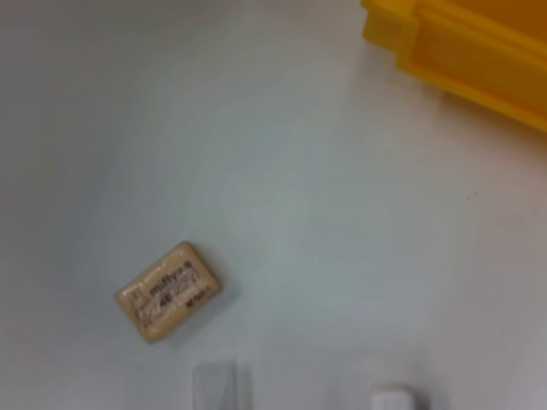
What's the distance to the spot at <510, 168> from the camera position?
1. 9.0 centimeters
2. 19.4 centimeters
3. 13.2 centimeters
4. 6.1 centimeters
2.
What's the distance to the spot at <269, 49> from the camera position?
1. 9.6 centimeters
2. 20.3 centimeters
2.
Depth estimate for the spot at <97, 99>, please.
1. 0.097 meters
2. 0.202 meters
2.
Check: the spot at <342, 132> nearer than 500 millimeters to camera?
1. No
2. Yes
2.
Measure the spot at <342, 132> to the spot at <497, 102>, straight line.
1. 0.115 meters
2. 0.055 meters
2.
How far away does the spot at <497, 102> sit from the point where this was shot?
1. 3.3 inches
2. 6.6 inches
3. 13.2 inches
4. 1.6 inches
2.
